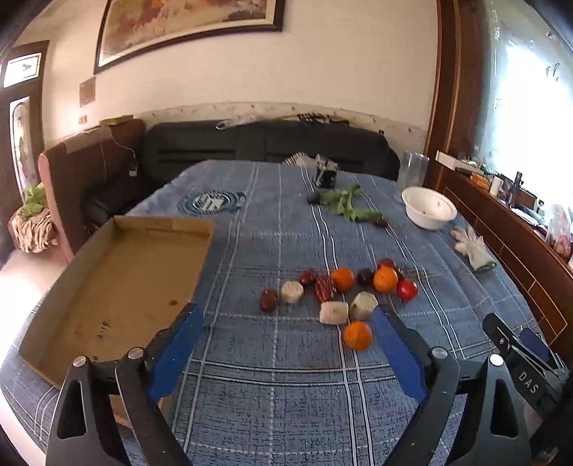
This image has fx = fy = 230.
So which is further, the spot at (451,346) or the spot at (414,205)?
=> Depth comparison of the spot at (451,346) and the spot at (414,205): the farther is the spot at (414,205).
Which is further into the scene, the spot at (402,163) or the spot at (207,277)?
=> Between the spot at (402,163) and the spot at (207,277), the object deeper in the scene is the spot at (402,163).
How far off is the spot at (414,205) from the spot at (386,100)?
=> The segment joining the spot at (386,100) and the spot at (414,205) has a length of 1.271m.
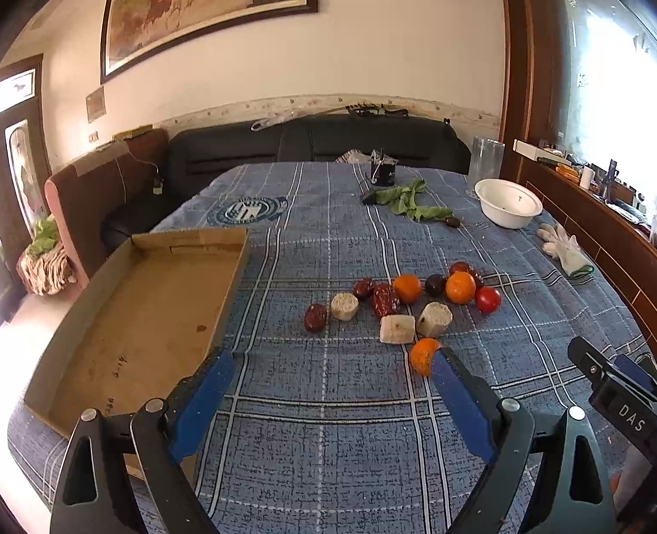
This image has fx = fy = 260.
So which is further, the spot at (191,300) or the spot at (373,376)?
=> Depth comparison of the spot at (191,300) and the spot at (373,376): the farther is the spot at (191,300).
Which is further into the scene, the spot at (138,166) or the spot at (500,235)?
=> Between the spot at (138,166) and the spot at (500,235), the object deeper in the scene is the spot at (138,166).
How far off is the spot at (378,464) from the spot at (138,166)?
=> The segment joining the spot at (138,166) and the spot at (378,464) has a length of 1.810m.
